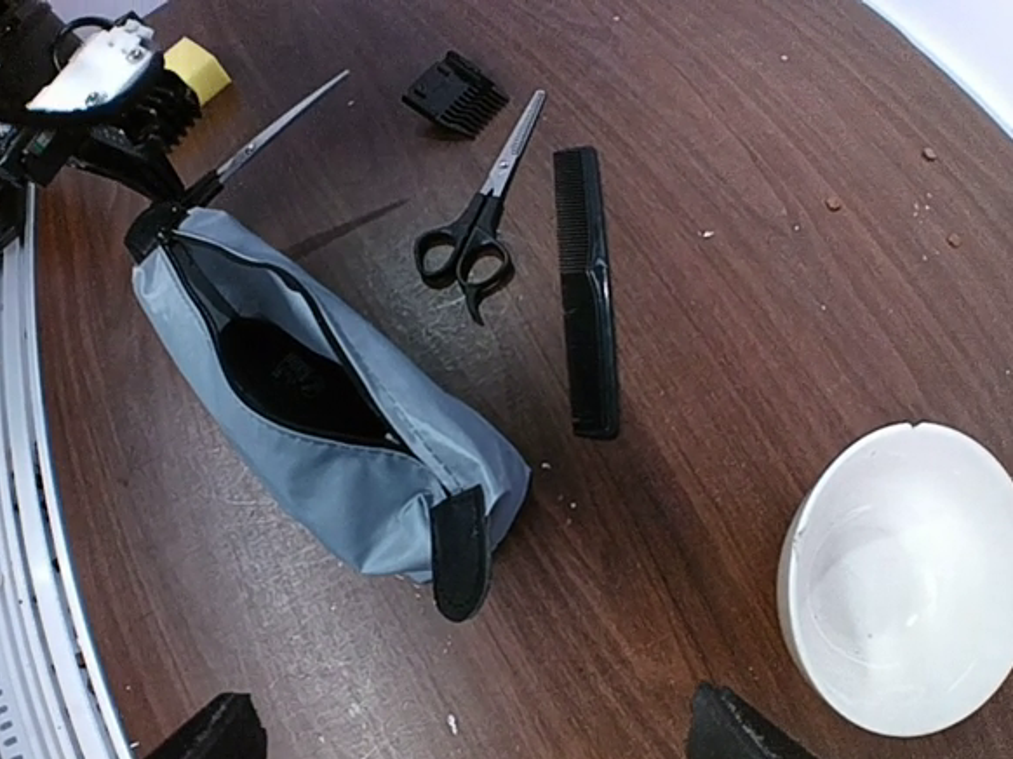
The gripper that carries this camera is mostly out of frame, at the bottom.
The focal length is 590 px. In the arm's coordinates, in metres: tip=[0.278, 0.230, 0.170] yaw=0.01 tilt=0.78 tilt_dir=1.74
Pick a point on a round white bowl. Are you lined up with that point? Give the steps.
Round white bowl: pixel (895, 578)
Spot straight below the gripper: (530, 664)
Gap right in the picture ≈ 0.169 m
Gap up in the picture ≈ 0.020 m
Picture right, in the arm's axes = (cos(yaw), sin(yaw)) = (cos(0.01), sin(0.01)) = (1.000, 0.010)
Picture up, in the arm's axes = (-sin(yaw), cos(yaw)) = (-0.010, 1.000)
Move = gap right * picture right + gap up * picture up = 0.169 * (1.000, 0.010) + 0.020 * (-0.010, 1.000) = (0.169, 0.022) m
New position = tip + move = (0.278, 0.230) + (0.169, 0.022) = (0.447, 0.252) m
Distance to move = sqrt(0.169^2 + 0.022^2) = 0.170 m
Lined up (within 0.02 m)? 0.170 >= 0.02, so no
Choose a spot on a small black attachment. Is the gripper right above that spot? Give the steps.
Small black attachment: pixel (453, 94)
Spot straight below the gripper: (530, 664)
Gap right in the picture ≈ -0.029 m
Gap up in the picture ≈ 0.326 m
Picture right, in the arm's axes = (cos(yaw), sin(yaw)) = (cos(0.01), sin(0.01)) = (1.000, 0.010)
Picture up, in the arm's axes = (-sin(yaw), cos(yaw)) = (-0.010, 1.000)
Move = gap right * picture right + gap up * picture up = -0.029 * (1.000, 0.010) + 0.326 * (-0.010, 1.000) = (-0.032, 0.326) m
New position = tip + move = (0.278, 0.230) + (-0.032, 0.326) = (0.246, 0.556) m
Distance to move = sqrt((-0.032)^2 + 0.326^2) = 0.328 m
Lined up (within 0.02 m)? 0.328 >= 0.02, so no
